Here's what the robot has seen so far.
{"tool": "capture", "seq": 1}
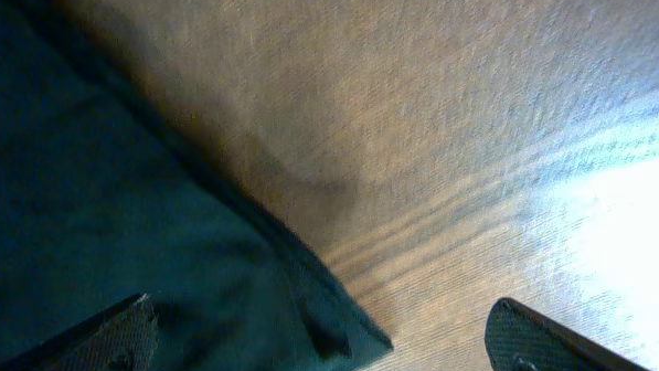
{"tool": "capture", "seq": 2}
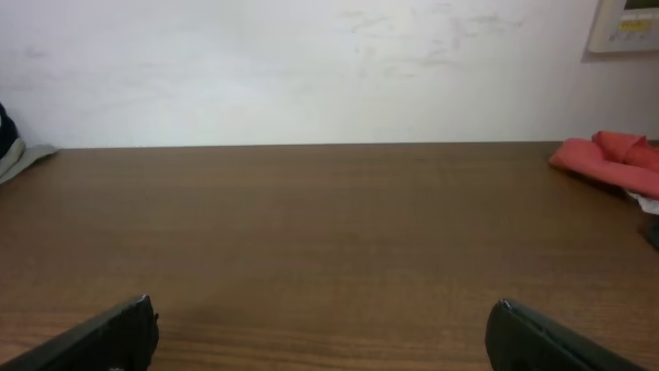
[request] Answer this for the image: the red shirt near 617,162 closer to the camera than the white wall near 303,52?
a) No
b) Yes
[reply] b
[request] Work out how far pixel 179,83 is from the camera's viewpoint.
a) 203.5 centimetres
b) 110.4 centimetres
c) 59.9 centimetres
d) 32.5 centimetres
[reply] c
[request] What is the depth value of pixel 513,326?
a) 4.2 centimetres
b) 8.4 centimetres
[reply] b
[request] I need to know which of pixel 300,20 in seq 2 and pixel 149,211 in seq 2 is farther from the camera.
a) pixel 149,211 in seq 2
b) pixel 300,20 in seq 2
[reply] b
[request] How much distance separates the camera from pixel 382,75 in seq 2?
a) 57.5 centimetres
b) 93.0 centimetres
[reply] a
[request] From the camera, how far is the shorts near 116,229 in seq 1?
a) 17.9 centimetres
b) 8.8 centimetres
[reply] a
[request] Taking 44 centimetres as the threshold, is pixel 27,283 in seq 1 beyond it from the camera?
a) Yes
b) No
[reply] b
